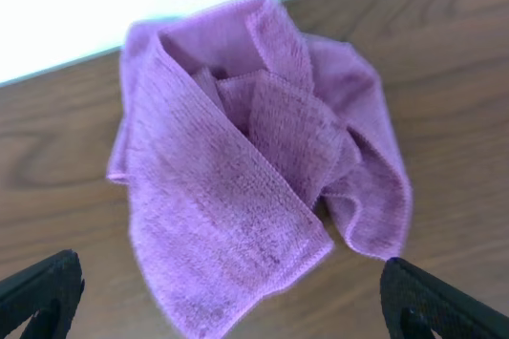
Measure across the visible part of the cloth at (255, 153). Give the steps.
True size ≈ 17.8 cm
Opposite edges: (129, 197), (386, 109)
Apparent size = √((386 - 129)² + (197 - 109)²) = 272 px
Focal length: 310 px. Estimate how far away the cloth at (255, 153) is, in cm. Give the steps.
Distance = focal length × true size / apparent size = 310 × 17.8 / 272 = 20.3 cm
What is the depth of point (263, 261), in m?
0.175
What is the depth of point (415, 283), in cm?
7.9
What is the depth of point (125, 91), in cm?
24.0
